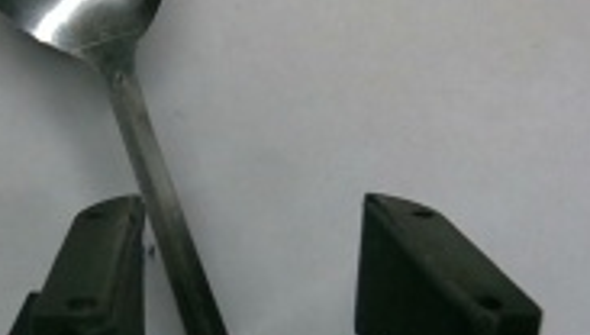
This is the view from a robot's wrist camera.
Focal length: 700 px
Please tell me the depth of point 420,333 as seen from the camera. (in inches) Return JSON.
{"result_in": 3.3}
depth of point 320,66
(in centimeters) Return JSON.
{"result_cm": 13.9}
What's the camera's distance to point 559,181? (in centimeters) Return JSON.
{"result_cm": 14.9}
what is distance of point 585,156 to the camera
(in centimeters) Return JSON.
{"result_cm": 15.2}
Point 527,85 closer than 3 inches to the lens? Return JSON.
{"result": false}
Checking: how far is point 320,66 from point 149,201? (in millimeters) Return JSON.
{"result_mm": 43}
